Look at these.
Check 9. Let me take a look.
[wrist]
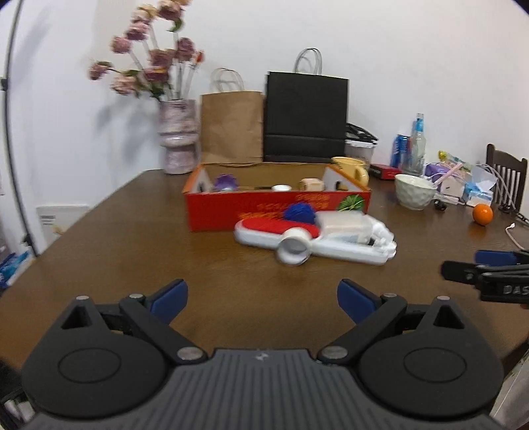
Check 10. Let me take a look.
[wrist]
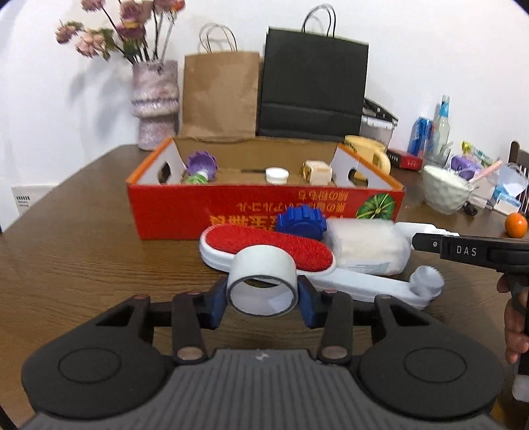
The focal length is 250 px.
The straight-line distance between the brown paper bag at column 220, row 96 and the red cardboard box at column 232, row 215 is 44.2 centimetres.
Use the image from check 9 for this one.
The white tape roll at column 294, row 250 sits 33.0 centimetres from the camera.
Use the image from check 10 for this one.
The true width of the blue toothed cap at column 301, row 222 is 3.2 centimetres.
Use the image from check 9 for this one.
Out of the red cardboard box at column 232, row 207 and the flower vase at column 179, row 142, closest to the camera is the red cardboard box.
